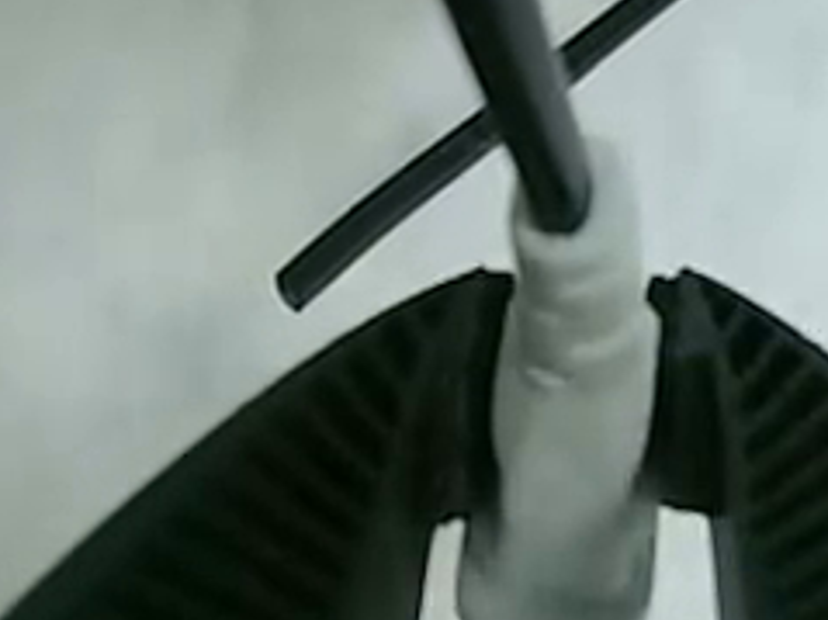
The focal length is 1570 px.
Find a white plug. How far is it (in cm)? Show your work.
Pixel: (552, 507)
Endpoints: (494, 394), (648, 416)
Apparent span = sqrt((648 - 494)^2 + (416 - 394)^2) = 156 px
Real span ≈ 1.2 cm
Distance = focal length * real span / apparent span = 1570 * 1.2 / 156 = 12.1 cm
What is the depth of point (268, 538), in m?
0.098
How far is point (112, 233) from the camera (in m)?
0.179
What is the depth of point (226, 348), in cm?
18.2
